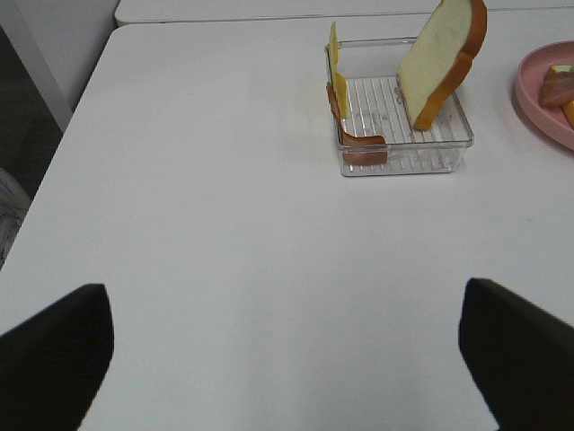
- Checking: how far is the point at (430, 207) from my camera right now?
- 44.9 cm
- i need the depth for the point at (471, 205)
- 44.9 cm
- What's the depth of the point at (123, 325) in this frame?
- 38.3 cm
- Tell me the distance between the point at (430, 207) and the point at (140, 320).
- 29.4 cm
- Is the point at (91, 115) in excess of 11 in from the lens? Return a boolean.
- true
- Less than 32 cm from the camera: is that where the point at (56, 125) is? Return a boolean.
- false
